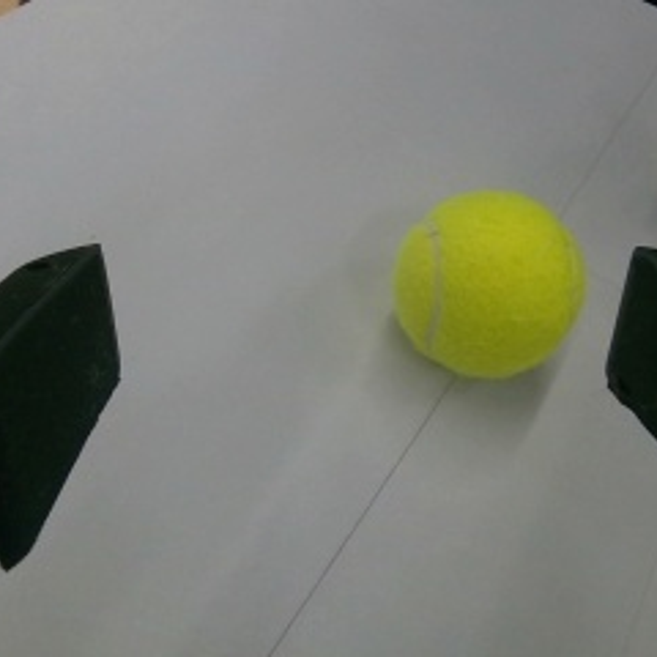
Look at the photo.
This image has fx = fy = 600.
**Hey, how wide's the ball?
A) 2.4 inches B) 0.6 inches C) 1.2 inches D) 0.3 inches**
A

